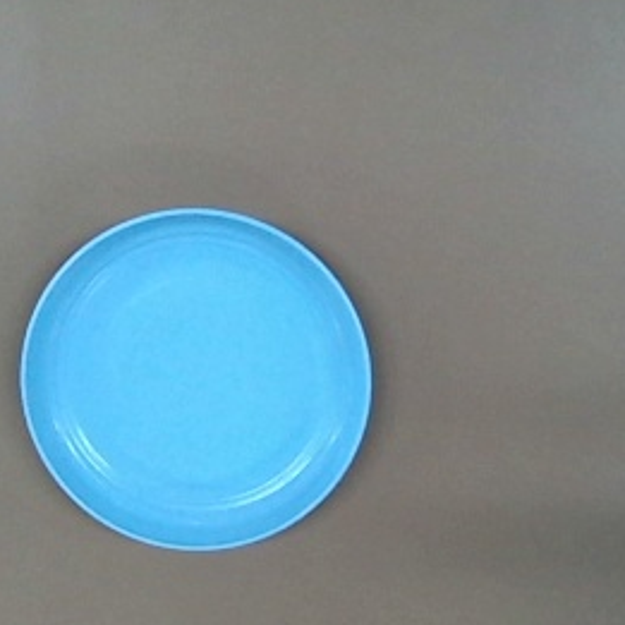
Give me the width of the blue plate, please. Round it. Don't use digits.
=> twenty centimetres
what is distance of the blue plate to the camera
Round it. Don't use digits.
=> fifty-four centimetres
